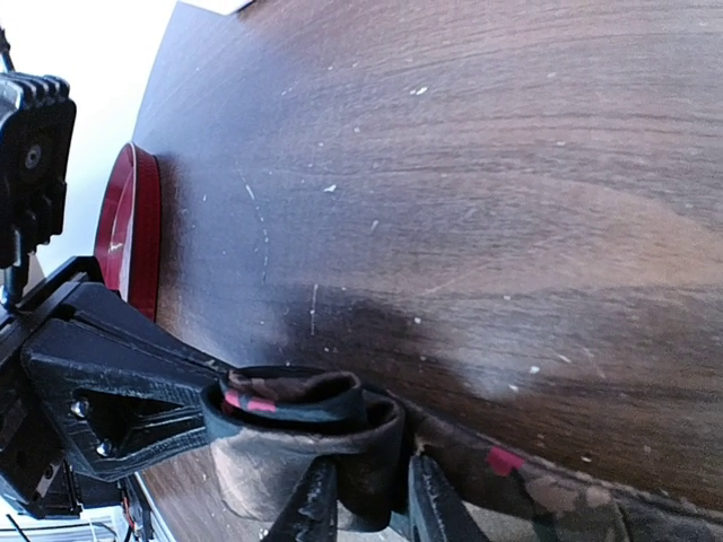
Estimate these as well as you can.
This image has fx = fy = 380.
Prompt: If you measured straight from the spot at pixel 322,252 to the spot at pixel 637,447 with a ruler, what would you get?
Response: About 11.4 centimeters apart.

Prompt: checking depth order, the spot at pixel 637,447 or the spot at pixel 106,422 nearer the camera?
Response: Closer: the spot at pixel 637,447

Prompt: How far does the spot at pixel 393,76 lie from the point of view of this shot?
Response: Maybe 12.1 centimeters.

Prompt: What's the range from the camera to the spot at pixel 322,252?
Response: I'd say 13.7 centimeters.

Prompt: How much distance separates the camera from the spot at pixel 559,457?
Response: The depth is 7.3 centimeters.

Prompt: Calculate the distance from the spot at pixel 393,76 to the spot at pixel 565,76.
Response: About 6.0 centimeters, straight-line.

